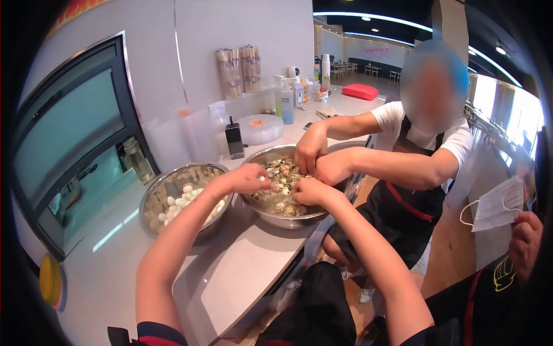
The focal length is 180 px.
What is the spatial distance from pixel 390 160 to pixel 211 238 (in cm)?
44.9

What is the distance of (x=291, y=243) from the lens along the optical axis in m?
0.382

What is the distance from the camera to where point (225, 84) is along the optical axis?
0.680 metres

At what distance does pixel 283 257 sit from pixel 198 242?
0.203 meters

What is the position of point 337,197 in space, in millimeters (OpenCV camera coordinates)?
(106, 47, 313)

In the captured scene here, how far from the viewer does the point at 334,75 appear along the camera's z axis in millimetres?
6483

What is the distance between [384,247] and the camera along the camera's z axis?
22.7cm

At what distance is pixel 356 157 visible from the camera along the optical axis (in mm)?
363

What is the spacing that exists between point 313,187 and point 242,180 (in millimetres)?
137

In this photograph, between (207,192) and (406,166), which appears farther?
(406,166)

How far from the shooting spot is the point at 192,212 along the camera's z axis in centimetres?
24.7

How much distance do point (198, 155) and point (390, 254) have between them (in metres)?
0.626

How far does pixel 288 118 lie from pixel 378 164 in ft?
2.116

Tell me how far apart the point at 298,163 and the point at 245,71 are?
575mm

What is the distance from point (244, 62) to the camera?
72.0 cm

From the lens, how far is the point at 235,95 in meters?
0.717

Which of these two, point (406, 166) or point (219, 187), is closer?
point (219, 187)

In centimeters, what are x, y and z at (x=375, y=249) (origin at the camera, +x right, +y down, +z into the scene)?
(15.0, 12.1, 23.0)

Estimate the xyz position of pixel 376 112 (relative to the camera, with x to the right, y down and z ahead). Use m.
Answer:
(0.372, -0.230, 0.586)

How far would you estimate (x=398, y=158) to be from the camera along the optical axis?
328mm
